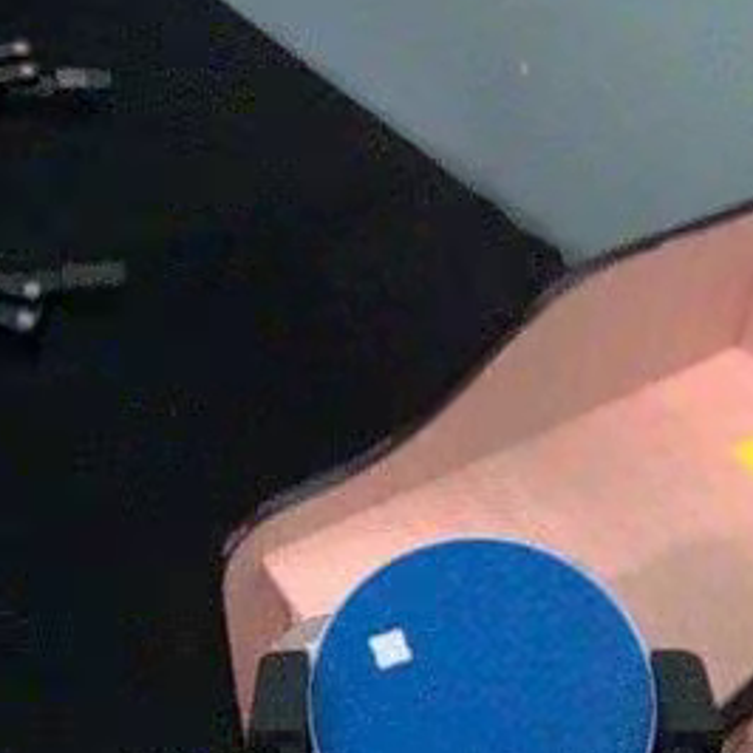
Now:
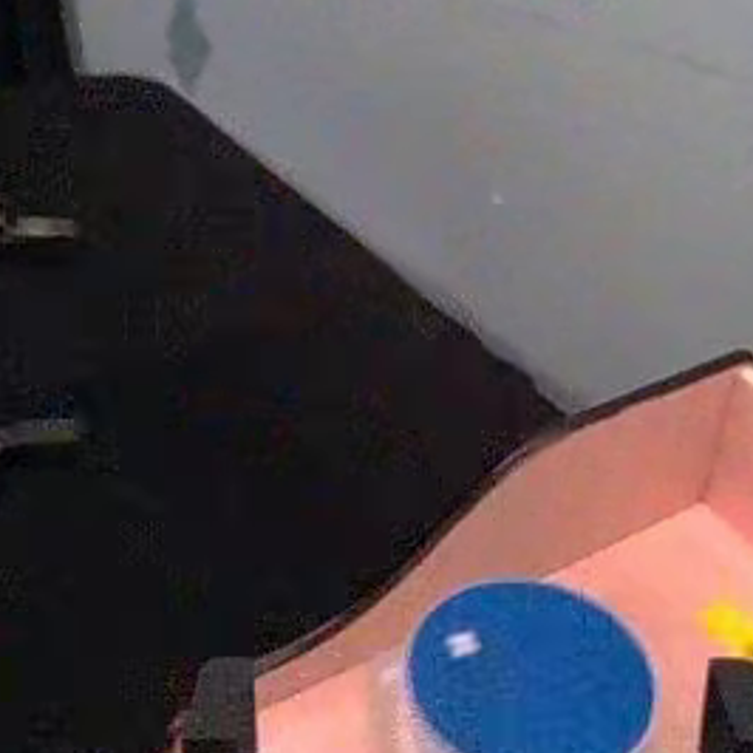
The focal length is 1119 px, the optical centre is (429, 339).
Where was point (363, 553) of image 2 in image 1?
[396, 413]
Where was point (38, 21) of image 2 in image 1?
out of view
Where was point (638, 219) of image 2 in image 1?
[669, 79]
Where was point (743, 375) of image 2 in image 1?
out of view
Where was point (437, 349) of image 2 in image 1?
[463, 222]
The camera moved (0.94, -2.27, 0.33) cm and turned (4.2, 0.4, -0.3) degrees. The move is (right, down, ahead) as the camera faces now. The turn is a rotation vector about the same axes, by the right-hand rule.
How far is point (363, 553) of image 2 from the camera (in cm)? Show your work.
Match in image 1: (396, 413)
Lens distortion: small
Corrected for the turn = (396, 413) rotated by (-4.2, -0.4, 0.3) degrees = (387, 496)
Shift in y = 496 − 553 = -57 px
Pixels from centre = 496 − 339 = 157 px
Depth = (focal length × move down − pixels from centre × move ahead) / shift = (1119 × (-2.27) − 157 × 0.33) / (-57) = (-2540.13 − 51.81) / (-57) = -2591.94 / (-57) = 45.5 cm
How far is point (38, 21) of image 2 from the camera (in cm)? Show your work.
Match in image 1: out of view, so can't triangulate
Depth ≈ 93.5 cm
